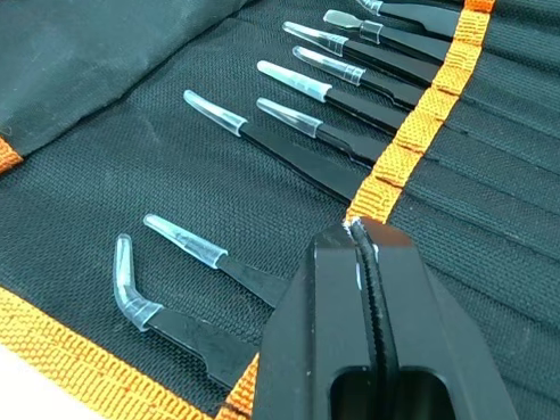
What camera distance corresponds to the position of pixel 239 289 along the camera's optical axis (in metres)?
0.114

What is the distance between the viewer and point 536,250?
0.362ft

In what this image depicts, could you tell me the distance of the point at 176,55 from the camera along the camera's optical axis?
17.1 cm

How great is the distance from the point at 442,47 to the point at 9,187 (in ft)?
0.499

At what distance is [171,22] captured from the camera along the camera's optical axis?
17.1 cm

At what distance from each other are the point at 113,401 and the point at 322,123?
0.097 meters

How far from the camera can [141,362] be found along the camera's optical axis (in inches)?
4.14

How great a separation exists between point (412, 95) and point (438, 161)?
3.1 cm

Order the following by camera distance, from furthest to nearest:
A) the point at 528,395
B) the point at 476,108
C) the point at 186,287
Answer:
1. the point at 476,108
2. the point at 186,287
3. the point at 528,395

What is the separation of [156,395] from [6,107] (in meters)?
0.098

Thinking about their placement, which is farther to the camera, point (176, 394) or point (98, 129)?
point (98, 129)

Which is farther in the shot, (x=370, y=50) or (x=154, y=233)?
(x=370, y=50)

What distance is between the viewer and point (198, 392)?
3.95 inches

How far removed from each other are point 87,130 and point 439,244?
11.5 centimetres

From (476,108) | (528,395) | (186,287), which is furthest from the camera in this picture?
(476,108)

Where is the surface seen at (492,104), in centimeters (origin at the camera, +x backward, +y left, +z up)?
(-14.6, -7.2, 3.6)

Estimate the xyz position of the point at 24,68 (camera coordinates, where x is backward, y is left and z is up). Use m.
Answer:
(-0.145, 0.081, 0.045)

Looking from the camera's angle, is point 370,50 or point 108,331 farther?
point 370,50

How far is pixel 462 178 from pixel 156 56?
11.6 centimetres

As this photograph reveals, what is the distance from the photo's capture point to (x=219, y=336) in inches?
4.19

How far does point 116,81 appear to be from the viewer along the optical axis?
15.7cm

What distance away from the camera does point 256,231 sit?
124 millimetres

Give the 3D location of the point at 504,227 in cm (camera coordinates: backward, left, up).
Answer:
(-11.5, -6.0, -0.5)
